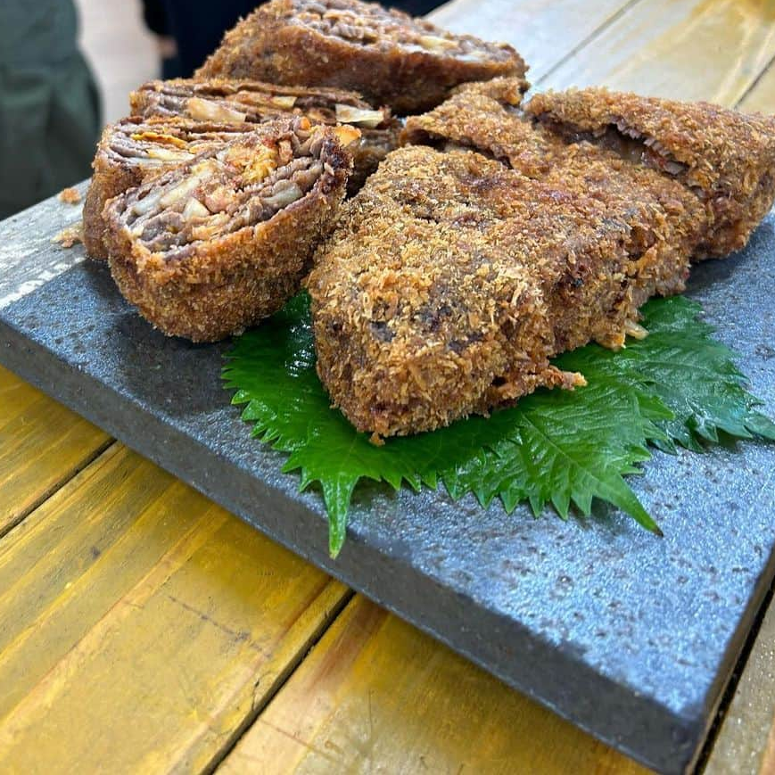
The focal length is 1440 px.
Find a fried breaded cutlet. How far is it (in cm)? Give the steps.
Position in the image: (460, 291)
Opposite edges: (316, 340), (630, 230)
Size in the image = √((630 − 316)² + (340 − 230)²) = 333 px
Real size ≈ 8.5 cm
Depth = focal length × real size ÷ size in the image = 1440 × 8.5 ÷ 333 = 36.8 cm
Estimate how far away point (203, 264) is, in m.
0.363
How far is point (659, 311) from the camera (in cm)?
39.9
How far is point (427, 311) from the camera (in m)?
0.356
